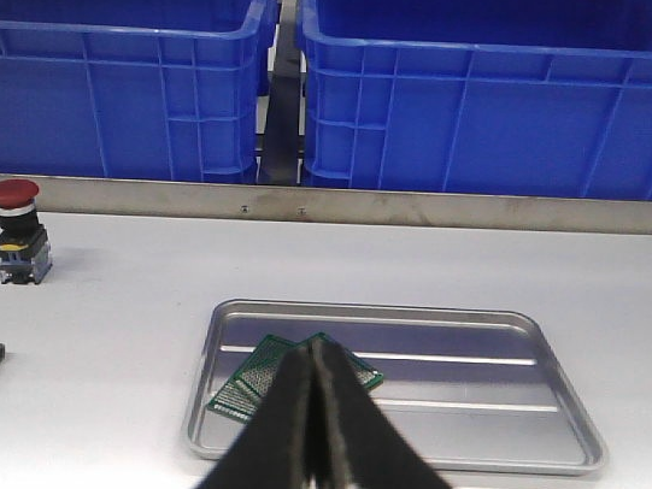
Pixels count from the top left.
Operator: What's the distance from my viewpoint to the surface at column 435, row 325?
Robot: 44.9 cm
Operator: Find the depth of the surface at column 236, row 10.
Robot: 77.6 cm
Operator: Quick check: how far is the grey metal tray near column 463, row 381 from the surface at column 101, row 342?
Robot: 24.6 cm
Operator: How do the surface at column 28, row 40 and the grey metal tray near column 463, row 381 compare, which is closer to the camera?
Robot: the grey metal tray near column 463, row 381
